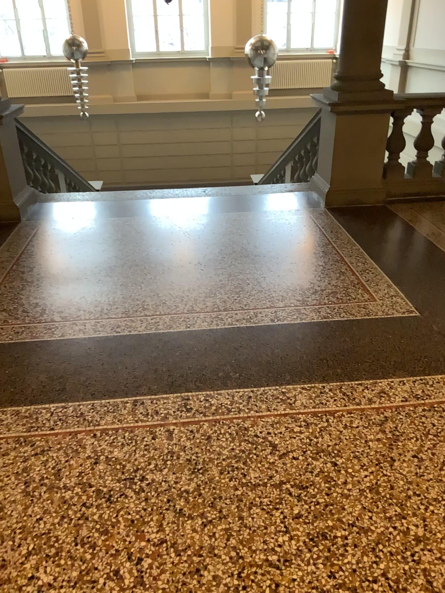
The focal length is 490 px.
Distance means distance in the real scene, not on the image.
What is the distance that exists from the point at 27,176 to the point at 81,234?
3.74 ft

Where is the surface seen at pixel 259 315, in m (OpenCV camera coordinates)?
(0.22, 0.15, 2.86)

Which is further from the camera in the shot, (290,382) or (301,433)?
(290,382)

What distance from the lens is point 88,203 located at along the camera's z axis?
4.81 metres

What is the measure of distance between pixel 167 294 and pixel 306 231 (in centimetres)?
150

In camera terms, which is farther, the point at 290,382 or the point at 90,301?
the point at 90,301

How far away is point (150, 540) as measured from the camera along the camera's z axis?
160 cm

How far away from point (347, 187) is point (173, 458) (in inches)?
132

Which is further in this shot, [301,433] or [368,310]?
[368,310]

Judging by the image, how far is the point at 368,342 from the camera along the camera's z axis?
2.58 metres

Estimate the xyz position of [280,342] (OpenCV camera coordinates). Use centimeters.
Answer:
(31, 28, 260)

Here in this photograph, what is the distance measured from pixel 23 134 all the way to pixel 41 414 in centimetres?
321

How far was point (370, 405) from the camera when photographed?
2.15 meters

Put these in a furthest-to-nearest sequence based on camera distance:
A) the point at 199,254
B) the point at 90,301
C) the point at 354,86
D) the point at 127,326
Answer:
the point at 354,86 → the point at 199,254 → the point at 90,301 → the point at 127,326

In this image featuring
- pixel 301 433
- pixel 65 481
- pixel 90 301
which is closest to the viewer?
pixel 65 481

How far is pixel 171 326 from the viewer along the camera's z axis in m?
2.77

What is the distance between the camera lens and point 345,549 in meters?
1.56

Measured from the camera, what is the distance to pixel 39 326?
280 centimetres

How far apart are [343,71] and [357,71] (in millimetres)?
123

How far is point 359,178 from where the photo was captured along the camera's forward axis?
14.9ft

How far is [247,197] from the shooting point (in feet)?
16.4

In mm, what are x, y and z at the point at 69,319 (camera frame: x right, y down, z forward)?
(-882, 172, 2859)

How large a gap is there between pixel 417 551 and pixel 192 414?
981mm
